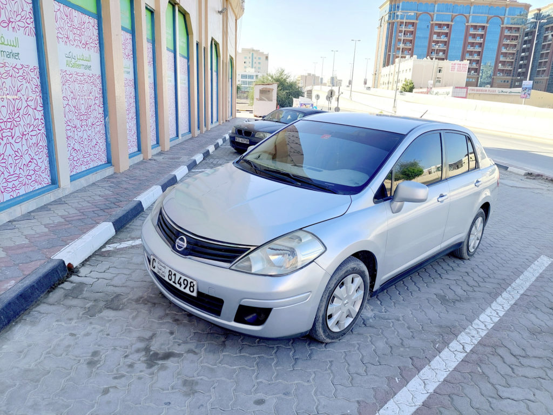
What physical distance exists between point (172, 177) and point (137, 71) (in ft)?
10.1

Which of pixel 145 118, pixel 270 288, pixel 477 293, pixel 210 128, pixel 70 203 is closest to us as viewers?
pixel 270 288

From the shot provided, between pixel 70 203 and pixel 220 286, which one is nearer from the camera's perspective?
pixel 220 286

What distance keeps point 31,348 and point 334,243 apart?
2.15 m

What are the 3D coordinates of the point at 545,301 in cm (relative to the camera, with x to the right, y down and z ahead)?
(264, 92, 399)

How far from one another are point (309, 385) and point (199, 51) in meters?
15.5

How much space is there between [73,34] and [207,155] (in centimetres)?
550

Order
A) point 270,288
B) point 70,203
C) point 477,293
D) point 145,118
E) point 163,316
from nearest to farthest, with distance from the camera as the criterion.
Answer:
point 270,288 < point 163,316 < point 477,293 < point 70,203 < point 145,118

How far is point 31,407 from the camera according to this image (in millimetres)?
2234

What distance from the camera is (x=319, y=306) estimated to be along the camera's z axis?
2.74 m

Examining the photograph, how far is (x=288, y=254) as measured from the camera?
259 cm

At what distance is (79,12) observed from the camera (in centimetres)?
653

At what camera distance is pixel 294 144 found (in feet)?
13.1

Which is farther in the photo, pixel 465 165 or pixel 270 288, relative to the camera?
pixel 465 165

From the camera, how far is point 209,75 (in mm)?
18250

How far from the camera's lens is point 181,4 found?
12.1 metres

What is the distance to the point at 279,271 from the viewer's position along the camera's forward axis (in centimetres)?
255

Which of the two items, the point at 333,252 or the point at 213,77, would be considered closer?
the point at 333,252

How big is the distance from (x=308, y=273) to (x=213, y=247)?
2.11 ft

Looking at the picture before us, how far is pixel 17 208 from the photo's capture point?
16.0 ft

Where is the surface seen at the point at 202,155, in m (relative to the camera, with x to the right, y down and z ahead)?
(-1.98, -1.39, 10.82)

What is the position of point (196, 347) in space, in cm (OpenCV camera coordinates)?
(-57, 99, 287)

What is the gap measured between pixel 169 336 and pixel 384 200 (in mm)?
1931
